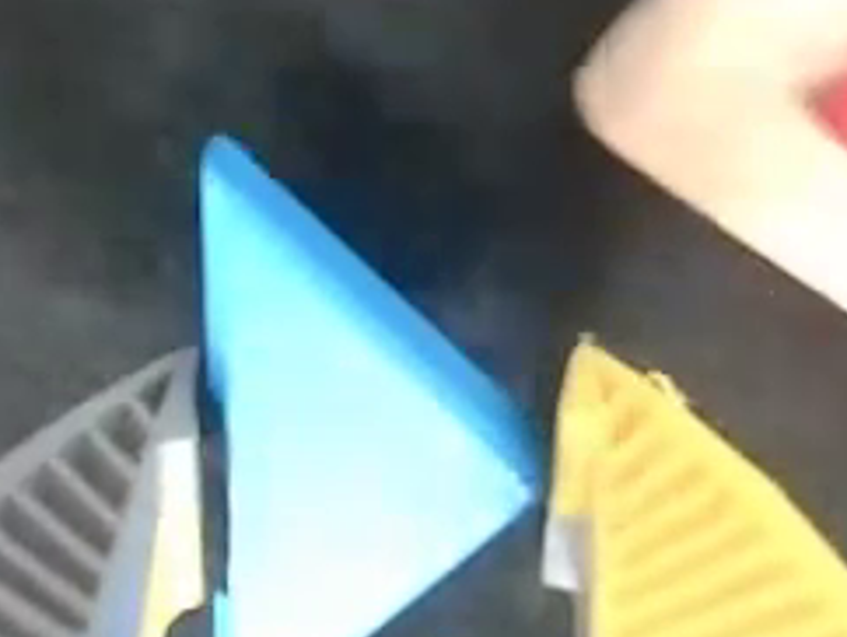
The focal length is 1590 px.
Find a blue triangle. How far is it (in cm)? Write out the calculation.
Pixel: (323, 467)
Endpoints: (217, 441), (525, 428)
Size in the image = √((525 - 217)² + (441 - 428)²) = 308 px
Actual size ≈ 2.3 cm
Depth = focal length × actual size / size in the image = 1590 × 2.3 / 308 = 11.9 cm
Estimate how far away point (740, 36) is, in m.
0.114
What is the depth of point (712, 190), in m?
0.118
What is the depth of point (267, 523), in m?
0.119
